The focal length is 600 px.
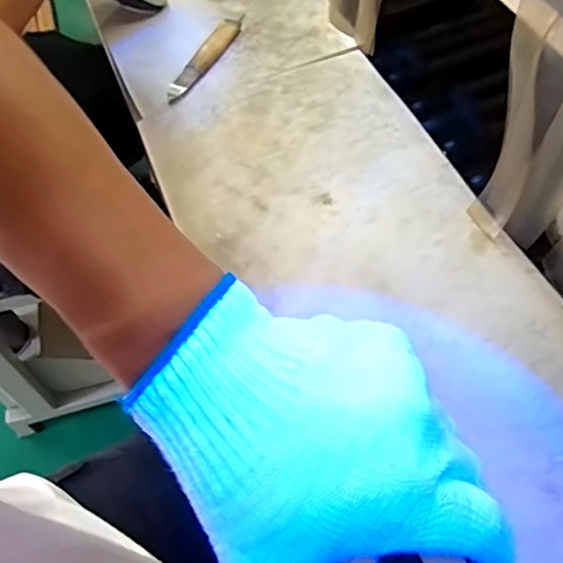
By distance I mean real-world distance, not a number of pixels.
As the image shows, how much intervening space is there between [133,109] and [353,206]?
301mm

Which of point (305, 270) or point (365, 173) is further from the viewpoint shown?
point (365, 173)

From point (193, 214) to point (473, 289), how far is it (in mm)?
293

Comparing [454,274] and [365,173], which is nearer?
[454,274]

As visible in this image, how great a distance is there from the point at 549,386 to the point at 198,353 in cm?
37.2

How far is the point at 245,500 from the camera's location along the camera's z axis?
22.0 centimetres

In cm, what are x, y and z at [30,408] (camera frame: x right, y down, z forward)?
(-50.8, 25.8, 123.4)

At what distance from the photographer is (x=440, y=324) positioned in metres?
0.536

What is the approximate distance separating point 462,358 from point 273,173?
0.938 ft

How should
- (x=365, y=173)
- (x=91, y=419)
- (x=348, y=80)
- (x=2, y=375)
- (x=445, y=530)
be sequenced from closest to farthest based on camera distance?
(x=445, y=530), (x=365, y=173), (x=348, y=80), (x=2, y=375), (x=91, y=419)

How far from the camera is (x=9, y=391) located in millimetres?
1179

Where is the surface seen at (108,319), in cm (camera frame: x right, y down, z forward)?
(-6.6, 1.4, 22.9)

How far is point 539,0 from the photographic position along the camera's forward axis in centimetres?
43.9

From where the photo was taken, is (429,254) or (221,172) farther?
(221,172)

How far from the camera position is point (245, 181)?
0.646 m

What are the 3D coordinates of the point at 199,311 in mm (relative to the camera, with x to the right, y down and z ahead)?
(-32, 12, 236)

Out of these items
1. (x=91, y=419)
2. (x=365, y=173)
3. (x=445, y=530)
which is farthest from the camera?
(x=91, y=419)

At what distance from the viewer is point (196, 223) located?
62.9 centimetres

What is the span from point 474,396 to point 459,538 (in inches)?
11.66

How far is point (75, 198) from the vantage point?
0.236m

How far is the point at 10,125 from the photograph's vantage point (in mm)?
229

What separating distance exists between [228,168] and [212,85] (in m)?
0.147

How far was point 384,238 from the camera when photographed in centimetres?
59.3
